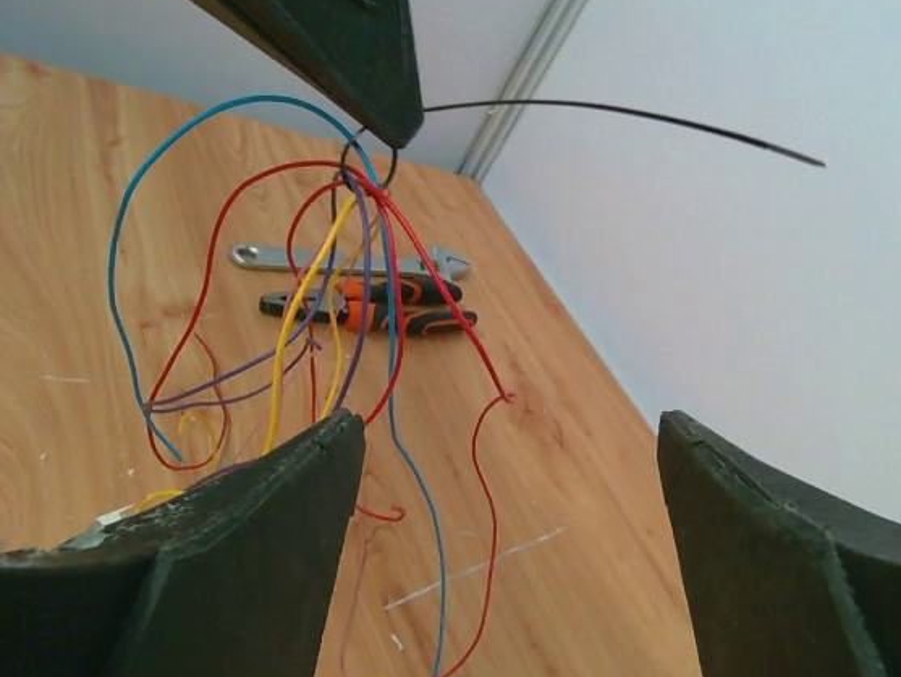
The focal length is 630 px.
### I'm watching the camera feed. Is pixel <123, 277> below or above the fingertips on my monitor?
above

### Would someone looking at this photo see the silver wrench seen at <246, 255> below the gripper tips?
no

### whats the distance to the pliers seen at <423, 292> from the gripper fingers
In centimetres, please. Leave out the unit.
44.4

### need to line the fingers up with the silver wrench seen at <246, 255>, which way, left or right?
left

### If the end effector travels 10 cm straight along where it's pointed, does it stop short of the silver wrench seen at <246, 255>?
yes

